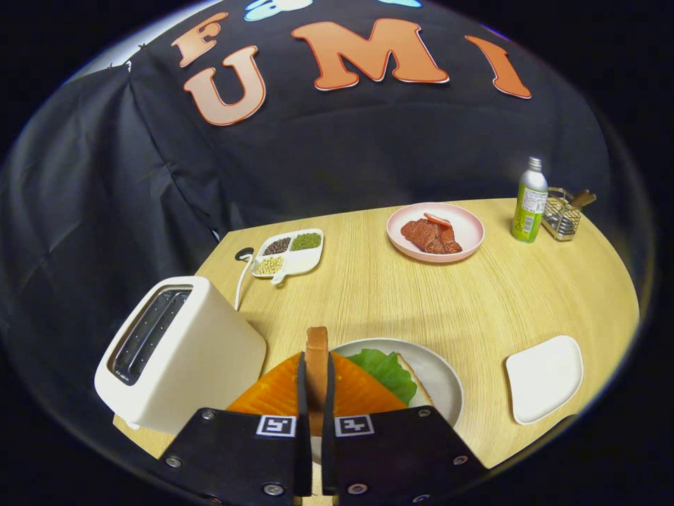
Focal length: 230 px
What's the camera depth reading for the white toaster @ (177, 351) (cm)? 14 cm.
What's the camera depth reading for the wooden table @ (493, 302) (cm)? 29 cm.
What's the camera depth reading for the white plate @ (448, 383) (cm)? 19 cm.
